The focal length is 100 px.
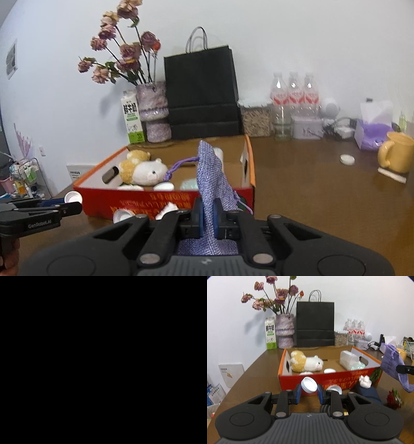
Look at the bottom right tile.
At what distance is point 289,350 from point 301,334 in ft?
0.834

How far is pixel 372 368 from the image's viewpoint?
0.798 ft

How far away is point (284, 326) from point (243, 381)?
0.429 meters

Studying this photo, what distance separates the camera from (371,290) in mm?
574

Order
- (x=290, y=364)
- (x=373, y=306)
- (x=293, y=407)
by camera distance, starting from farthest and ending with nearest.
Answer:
(x=373, y=306) → (x=290, y=364) → (x=293, y=407)

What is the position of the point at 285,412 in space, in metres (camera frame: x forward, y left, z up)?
(0.062, 0.018, -0.036)

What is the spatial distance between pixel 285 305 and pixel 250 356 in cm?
55.5

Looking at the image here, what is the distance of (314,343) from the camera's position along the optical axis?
0.655 meters

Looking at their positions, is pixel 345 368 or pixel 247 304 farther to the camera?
pixel 247 304

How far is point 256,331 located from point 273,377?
580 millimetres

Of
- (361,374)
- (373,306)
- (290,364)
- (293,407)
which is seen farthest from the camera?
(373,306)

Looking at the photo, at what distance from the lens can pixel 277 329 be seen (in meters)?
0.608

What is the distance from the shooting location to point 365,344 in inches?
26.00

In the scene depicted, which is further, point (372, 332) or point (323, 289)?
point (372, 332)

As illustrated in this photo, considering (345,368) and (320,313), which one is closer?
(345,368)

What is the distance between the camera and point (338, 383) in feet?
0.794

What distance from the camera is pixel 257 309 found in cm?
44.2

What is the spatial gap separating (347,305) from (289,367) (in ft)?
2.262

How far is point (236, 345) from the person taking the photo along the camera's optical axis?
0.725 meters

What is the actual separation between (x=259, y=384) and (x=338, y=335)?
581 mm

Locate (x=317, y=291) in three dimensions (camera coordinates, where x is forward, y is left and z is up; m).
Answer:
(0.599, -0.059, 0.545)

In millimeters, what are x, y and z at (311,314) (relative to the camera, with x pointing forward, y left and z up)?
(583, -13, 320)

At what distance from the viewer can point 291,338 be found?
0.660 metres
